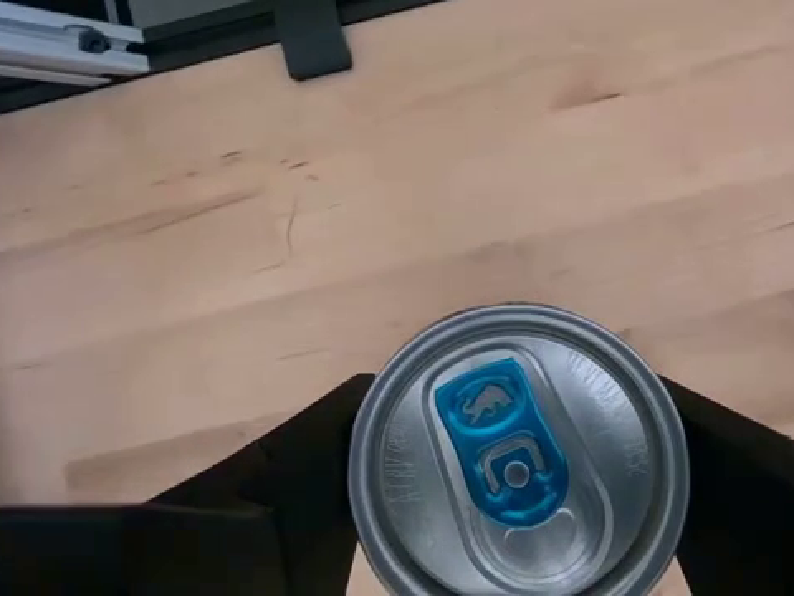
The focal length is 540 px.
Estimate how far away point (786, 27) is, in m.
0.215
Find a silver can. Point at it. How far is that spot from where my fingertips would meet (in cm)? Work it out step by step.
Where the fingertips would meet: pixel (512, 392), depth ~ 10.9 cm
Silver can: pixel (521, 461), depth ~ 7.6 cm
Ahead = object depth - fingertip depth = 7.6 - 10.9 = -3.3 cm
Right of the fingertips ~ -0.2 cm
Down from the fingertips ~ 0.4 cm
Distance = sqrt(ahead**2 + right**2 + down**2) = sqrt((-3.3)**2 + (-0.2)**2 + 0.4**2) = 3.3 cm
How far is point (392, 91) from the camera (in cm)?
21.9
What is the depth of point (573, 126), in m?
0.216
